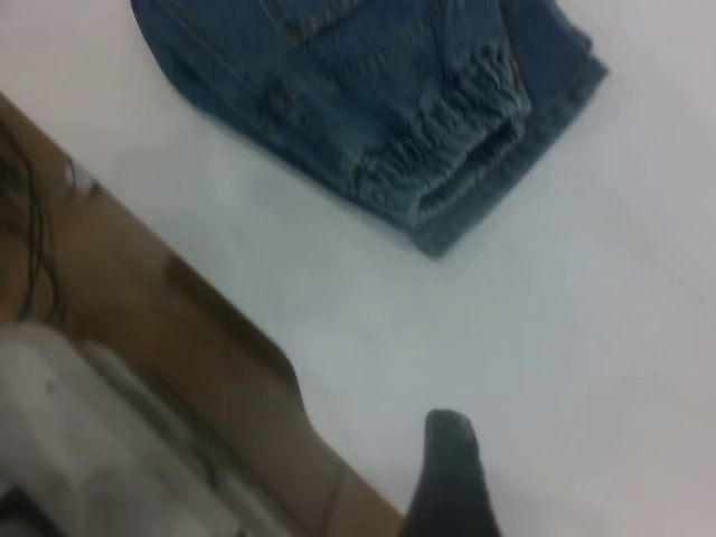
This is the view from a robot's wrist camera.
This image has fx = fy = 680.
Question: Which is nearer to the camera, would you say: the pants located at (369, 101) or the brown floor located at (147, 324)? Answer in a sentence.
Answer: In the depth comparison of the pants located at (369, 101) and the brown floor located at (147, 324), the closer one is the pants.

Question: Give me the depth of the point at (53, 317). Measure in m. Answer in a sentence.
Answer: The depth at the point at (53, 317) is 1.272 metres.

Question: Camera distance of the point at (496, 56), in m? Answer in a sentence.
Answer: The range from the camera to the point at (496, 56) is 0.428 metres.

